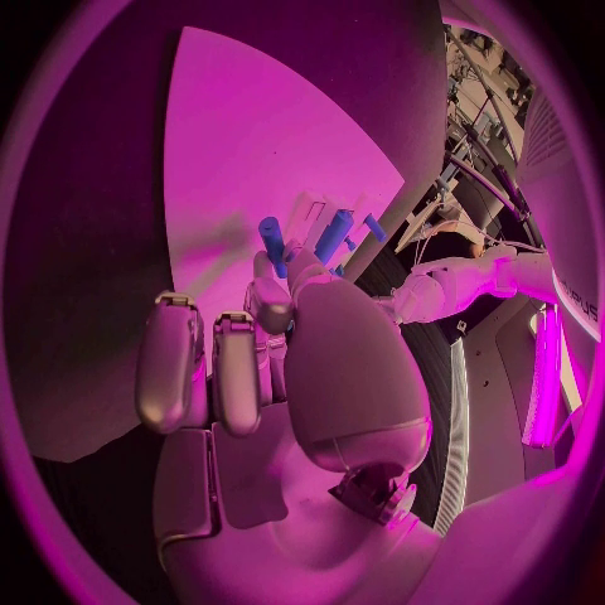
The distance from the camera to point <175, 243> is 9.0cm.
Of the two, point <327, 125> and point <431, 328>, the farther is point <431, 328>.
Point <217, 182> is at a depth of 8.3cm.
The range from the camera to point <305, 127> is 9.2cm.
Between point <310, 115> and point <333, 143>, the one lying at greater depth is point <333, 143>.
